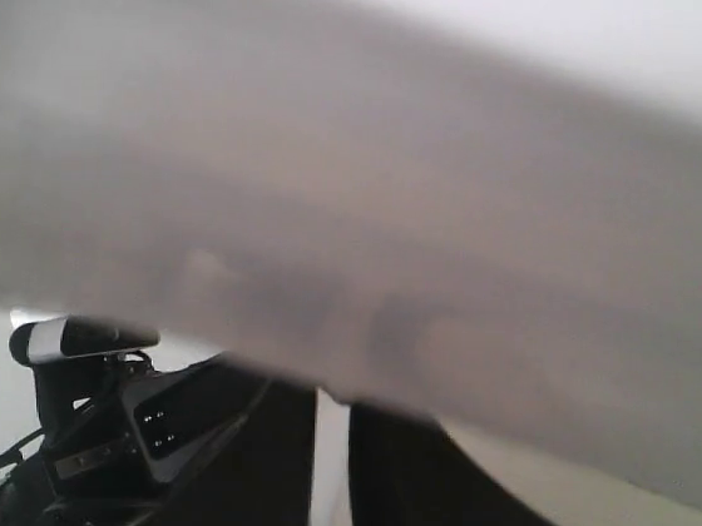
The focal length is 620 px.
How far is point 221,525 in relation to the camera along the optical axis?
64 millimetres

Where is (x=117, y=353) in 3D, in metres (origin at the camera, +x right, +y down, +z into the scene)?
(-0.139, 0.054, 0.372)

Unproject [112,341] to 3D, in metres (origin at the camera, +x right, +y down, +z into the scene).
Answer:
(-0.139, 0.045, 0.362)

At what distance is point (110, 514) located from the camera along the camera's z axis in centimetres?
31.5

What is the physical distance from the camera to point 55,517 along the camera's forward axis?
1.073ft

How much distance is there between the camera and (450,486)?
0.242 ft

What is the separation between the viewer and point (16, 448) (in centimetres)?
36.3

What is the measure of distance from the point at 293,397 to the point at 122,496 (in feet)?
0.773

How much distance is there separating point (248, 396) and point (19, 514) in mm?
150

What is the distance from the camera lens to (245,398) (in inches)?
11.62

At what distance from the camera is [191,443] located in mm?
291

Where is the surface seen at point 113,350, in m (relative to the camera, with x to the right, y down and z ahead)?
(-0.137, 0.050, 0.361)

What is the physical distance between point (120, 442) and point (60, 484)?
0.106 feet

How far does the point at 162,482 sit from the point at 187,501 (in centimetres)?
23.8

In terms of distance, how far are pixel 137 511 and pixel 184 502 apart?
0.276 meters

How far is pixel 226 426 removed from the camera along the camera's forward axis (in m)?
0.293

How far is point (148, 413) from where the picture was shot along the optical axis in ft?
0.963
